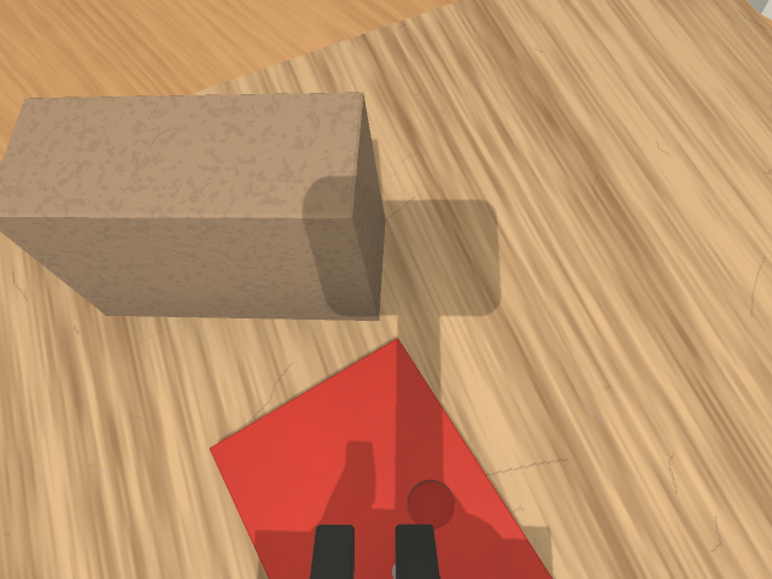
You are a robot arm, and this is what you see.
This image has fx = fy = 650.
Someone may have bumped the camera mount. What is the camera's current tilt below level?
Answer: 65°
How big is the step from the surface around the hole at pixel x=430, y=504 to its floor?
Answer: 0.6 centimeters
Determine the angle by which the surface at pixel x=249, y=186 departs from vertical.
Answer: 90°
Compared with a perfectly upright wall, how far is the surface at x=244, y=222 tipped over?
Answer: 2°
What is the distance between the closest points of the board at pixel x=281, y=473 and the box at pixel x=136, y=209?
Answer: 1.2 centimeters
